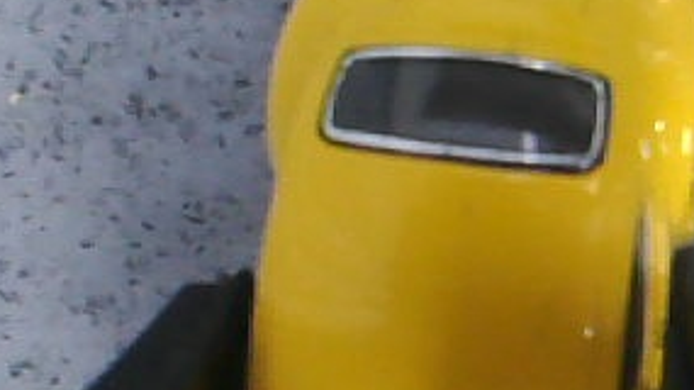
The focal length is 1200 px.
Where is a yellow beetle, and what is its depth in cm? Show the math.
Position in the image: (493, 84)
Edge pixels: (257, 299), (662, 328)
Size in pixels = sqrt((662 - 257)^2 + (328 - 299)^2) = 406 px
Physical size ≈ 3.7 cm
Distance = focal length * physical size / size in pixels = 1200 * 3.7 / 406 = 10.9 cm
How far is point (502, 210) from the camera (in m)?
0.106
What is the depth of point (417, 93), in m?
0.111
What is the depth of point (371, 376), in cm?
10.6
